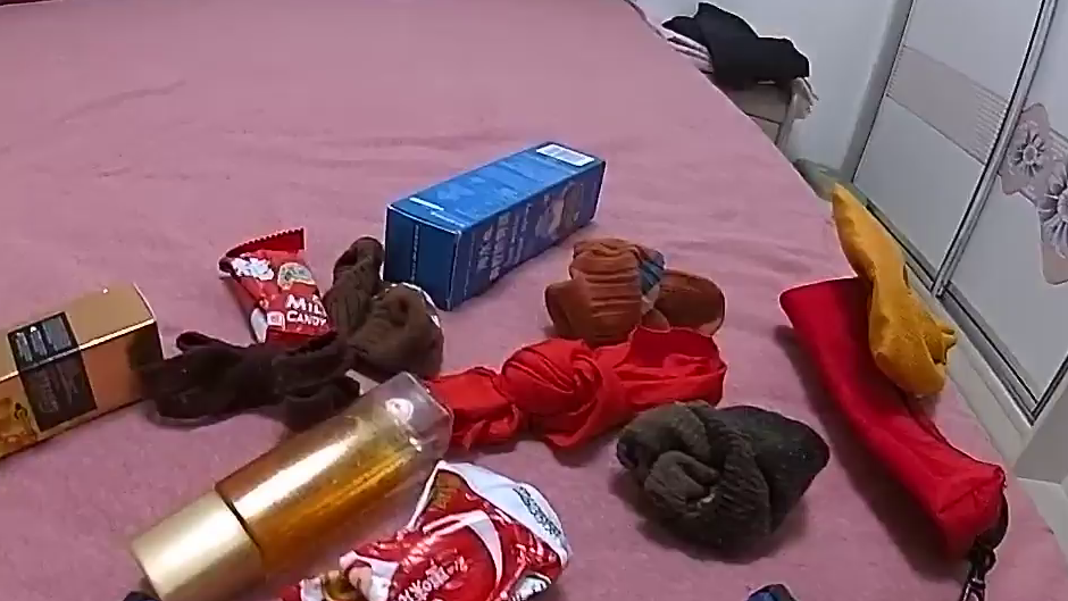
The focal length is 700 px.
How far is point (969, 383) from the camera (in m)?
1.36
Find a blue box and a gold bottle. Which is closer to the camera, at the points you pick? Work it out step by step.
Blue box: at (493, 219), depth: about 35.0 cm
Gold bottle: at (293, 497), depth: about 22.2 cm
Comparison: 22.2 < 35.0
Closer: gold bottle
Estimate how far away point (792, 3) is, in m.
1.72
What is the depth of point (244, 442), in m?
0.27
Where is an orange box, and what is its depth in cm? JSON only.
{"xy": [16, 389], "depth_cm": 23.2}
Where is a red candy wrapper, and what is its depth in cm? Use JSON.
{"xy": [277, 291], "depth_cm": 31.7}
